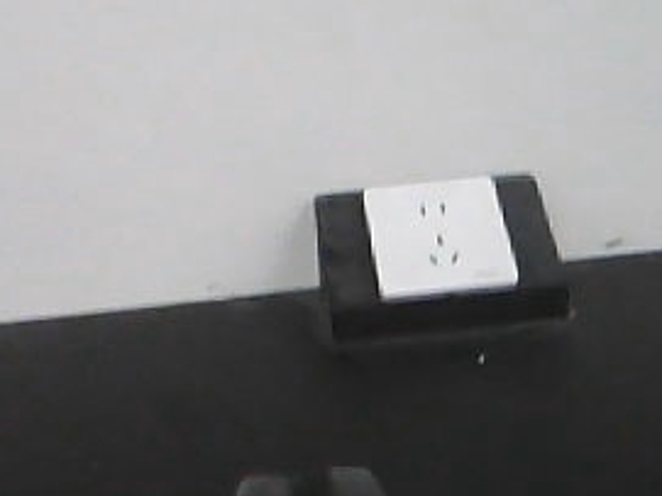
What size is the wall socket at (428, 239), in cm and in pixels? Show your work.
Real size ≈ 8.6 cm
Endpoints: (373, 246), (506, 231)
Size in the image = √((506 − 373)² + (246 − 231)²) = 134 px
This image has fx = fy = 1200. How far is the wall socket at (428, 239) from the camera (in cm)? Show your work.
Depth = focal length × real size / size in the image = 1200 × 8.6 / 134 = 77.0 cm
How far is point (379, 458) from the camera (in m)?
0.617
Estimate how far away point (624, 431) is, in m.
0.621
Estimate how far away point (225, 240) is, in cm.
80.9
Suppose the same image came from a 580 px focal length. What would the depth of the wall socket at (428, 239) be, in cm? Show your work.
Depth = focal length × real size / size in the image = 580 × 8.6 / 134 = 37.2 cm
